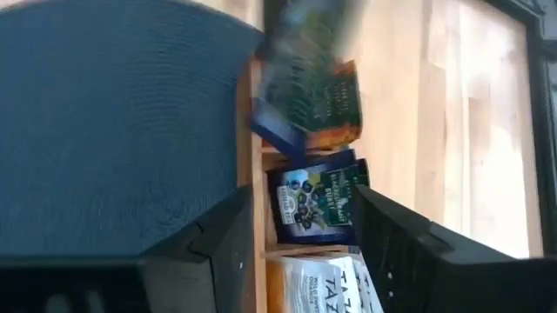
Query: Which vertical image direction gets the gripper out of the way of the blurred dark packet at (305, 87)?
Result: down
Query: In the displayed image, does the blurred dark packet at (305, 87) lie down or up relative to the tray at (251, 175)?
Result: up
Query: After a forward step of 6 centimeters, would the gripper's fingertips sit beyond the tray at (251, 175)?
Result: No
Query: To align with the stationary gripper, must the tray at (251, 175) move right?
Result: Yes
